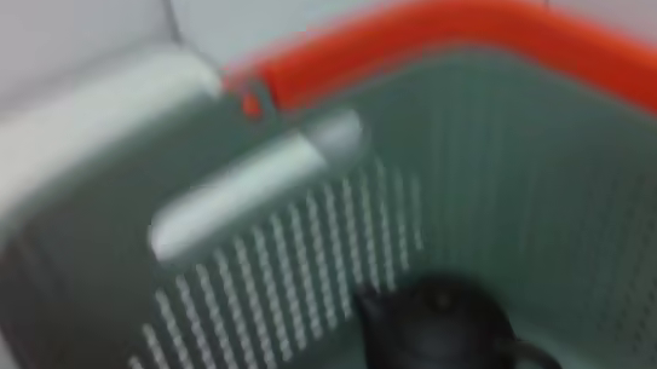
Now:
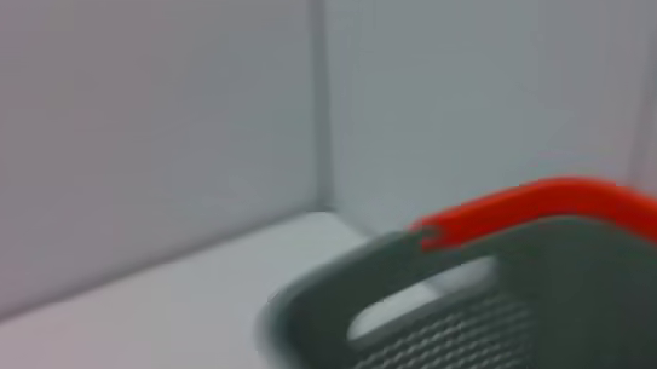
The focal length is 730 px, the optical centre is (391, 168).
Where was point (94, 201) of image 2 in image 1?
out of view
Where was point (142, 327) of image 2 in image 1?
out of view
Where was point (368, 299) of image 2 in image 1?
[160, 194]
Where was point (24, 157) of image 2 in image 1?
out of view
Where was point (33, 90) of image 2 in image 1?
out of view
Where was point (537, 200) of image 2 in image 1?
[413, 30]
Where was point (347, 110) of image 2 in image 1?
out of view
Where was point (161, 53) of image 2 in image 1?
out of view
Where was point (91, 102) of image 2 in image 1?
out of view
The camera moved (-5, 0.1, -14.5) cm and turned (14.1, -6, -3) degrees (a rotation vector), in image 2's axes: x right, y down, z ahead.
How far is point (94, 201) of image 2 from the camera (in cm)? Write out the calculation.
Match in image 1: out of view, so can't triangulate
Depth by eye ≈ 69.9 cm
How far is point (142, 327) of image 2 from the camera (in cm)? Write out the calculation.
Match in image 1: out of view, so can't triangulate
Depth by eye ≈ 66.5 cm
